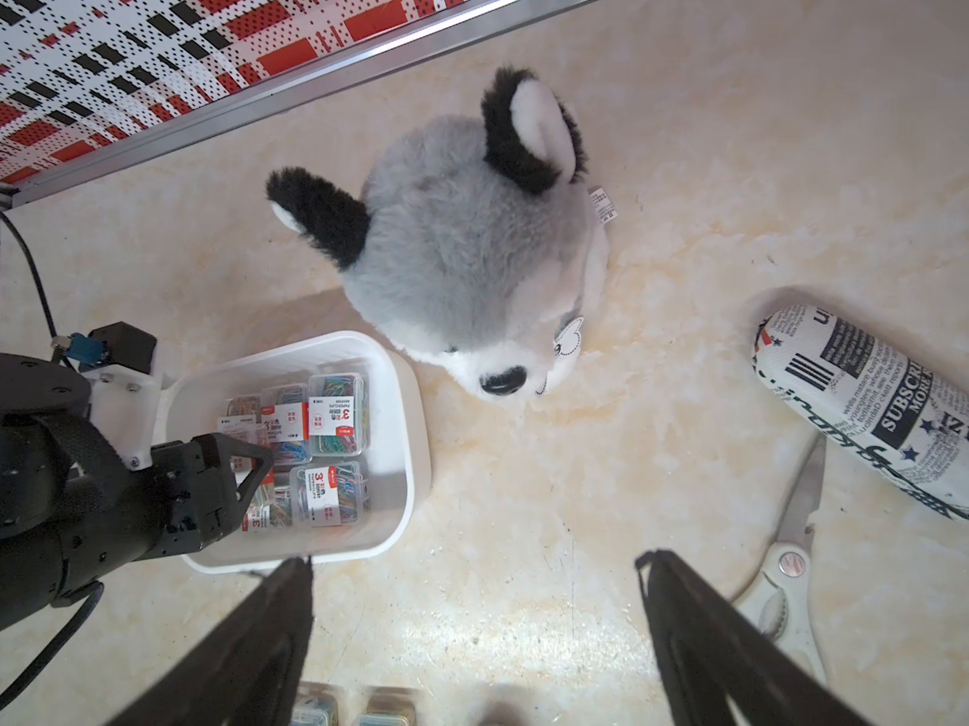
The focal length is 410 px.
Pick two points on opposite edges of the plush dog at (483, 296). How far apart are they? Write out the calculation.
True size ~ 11.8 cm
Opposite edges: (409, 134), (529, 396)
Size in pixels = sqrt((529 - 409)**2 + (396 - 134)**2) = 288 px
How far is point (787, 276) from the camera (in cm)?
29.9
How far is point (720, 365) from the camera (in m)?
0.308
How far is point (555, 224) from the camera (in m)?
0.149
